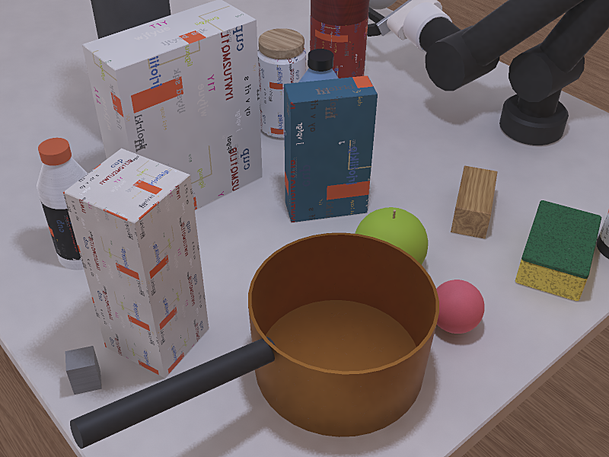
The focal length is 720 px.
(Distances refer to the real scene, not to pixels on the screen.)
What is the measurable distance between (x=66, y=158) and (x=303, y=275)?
0.264 m

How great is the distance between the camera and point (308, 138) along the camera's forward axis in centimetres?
78.3

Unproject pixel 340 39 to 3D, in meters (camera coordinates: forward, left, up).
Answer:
(0.929, -0.047, 0.243)

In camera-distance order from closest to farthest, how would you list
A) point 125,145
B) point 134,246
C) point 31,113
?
point 134,246 < point 125,145 < point 31,113

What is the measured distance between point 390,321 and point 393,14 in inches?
20.07

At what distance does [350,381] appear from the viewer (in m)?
0.587

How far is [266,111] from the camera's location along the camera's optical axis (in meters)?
0.964

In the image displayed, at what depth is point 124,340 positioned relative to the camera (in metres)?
0.687

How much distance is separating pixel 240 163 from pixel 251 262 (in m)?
0.141

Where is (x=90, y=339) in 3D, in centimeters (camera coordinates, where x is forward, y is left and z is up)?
(72.5, 21.5, -11.1)

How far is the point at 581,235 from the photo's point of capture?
30.99 inches

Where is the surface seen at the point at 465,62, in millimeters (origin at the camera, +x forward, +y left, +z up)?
(911, -203, 210)

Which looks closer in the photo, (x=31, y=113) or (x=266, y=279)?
(x=266, y=279)

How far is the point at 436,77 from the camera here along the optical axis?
3.134ft

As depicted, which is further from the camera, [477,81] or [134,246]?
[477,81]

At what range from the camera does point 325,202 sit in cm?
84.9

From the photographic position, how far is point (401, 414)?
0.658 meters

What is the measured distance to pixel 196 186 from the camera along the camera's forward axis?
2.804 feet

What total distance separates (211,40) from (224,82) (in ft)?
0.185

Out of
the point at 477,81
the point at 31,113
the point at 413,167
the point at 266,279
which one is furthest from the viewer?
the point at 477,81

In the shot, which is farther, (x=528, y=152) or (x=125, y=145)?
(x=528, y=152)

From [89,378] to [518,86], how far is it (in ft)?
2.124

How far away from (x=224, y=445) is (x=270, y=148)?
449mm
